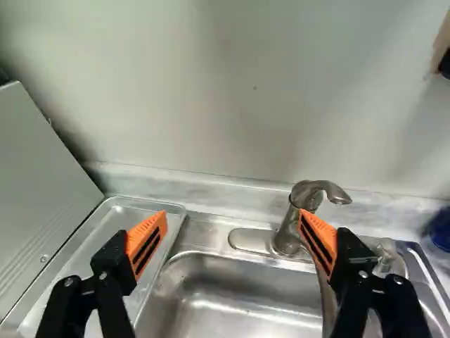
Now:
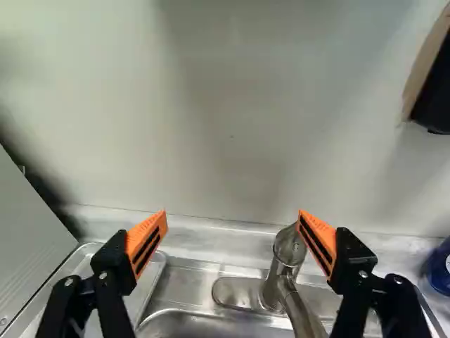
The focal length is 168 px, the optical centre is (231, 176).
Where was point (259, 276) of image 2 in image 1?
[271, 228]
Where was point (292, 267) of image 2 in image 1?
hidden
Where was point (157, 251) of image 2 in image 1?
[177, 205]
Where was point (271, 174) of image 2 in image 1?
[291, 130]
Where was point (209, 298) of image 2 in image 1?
[226, 244]
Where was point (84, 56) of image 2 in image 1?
out of view
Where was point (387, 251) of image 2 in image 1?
[393, 209]
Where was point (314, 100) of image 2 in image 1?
[344, 47]
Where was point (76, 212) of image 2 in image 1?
[101, 168]
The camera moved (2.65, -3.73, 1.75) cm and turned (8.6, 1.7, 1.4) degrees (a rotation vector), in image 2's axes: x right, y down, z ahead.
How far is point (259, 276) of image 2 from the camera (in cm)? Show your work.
In image 1: (271, 228)
Lens distortion: small
Without the rotation = (271, 228) rotated by (-8.6, -1.7, -1.4) degrees = (270, 256)
Shift in y = 256 - 276 = -20 px
Pixels from centre = 256 - 176 = 80 px
Depth = (focal length × move down - pixels from centre × move ahead) / shift = (168 × (-3.73) - 80 × 1.75) / (-20) = (-626.64 - 140) / (-20) = -766.64 / (-20) = 38.3 cm
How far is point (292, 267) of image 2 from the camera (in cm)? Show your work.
In image 1: hidden, so can't triangulate
Estimated depth ≈ 24.7 cm
